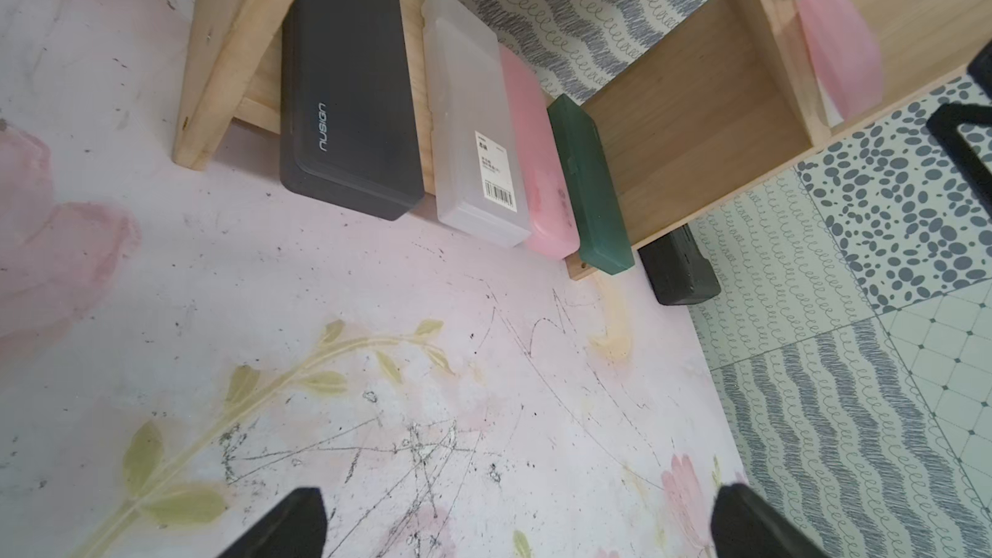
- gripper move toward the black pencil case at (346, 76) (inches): left 3.7, then up 3.0, then forward 7.3
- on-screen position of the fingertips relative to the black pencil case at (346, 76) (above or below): below
